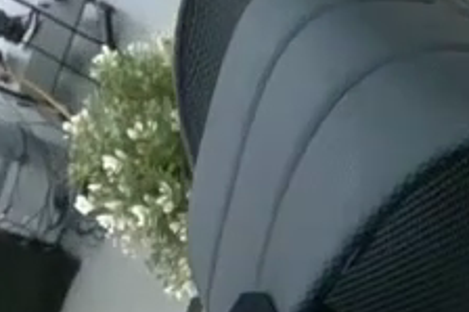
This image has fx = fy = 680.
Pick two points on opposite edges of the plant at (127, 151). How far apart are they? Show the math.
Actual size: about 14.0 cm
Opposite edges: (112, 51), (143, 258)
Size in pixels = sqrt((143 - 112)^2 + (258 - 51)^2) = 209 px
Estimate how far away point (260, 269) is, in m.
0.107
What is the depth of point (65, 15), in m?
3.089
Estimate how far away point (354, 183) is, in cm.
9.3
